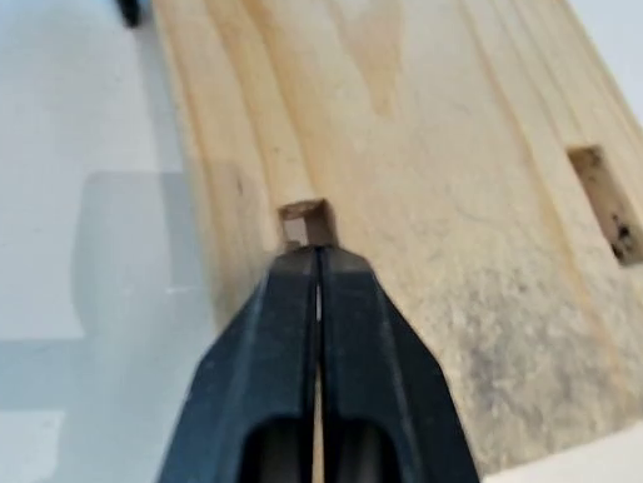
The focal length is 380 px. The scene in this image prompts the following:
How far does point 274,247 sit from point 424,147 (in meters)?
0.057

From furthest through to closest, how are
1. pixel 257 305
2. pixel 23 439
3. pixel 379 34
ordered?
pixel 379 34, pixel 23 439, pixel 257 305

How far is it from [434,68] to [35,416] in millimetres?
158

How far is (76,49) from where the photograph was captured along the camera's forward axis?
0.126 meters

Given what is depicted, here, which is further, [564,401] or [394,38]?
[394,38]

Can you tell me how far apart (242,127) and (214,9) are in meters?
0.044

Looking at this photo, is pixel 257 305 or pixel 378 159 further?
pixel 378 159

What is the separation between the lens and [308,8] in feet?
0.422

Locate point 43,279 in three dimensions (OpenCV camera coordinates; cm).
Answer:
(-8.0, 1.1, 10.6)

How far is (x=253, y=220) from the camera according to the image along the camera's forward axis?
10.5cm

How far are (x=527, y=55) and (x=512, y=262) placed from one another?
0.082 m

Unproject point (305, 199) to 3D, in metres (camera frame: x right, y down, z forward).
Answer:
(-0.004, -0.012, 0.105)

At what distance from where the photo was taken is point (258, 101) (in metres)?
0.113

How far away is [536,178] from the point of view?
0.413 ft

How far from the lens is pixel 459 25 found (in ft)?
0.463

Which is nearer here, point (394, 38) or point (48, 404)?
point (48, 404)

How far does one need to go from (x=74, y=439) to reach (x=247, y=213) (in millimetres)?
74

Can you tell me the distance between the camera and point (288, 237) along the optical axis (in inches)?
4.31

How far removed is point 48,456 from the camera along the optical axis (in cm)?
9.3

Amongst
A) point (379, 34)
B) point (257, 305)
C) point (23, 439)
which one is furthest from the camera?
point (379, 34)

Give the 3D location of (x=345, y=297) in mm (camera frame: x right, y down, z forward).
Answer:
(4, 10, 70)

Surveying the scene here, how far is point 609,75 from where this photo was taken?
14.8 centimetres

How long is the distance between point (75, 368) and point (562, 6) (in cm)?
21.3
